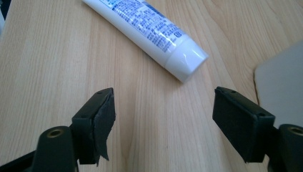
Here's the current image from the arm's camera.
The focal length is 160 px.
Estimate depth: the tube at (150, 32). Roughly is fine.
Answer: 15cm.
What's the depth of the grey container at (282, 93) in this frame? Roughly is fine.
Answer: 15cm.
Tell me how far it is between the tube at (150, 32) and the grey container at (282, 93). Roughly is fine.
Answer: 14cm.
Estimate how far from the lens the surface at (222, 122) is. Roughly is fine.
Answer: 9cm.
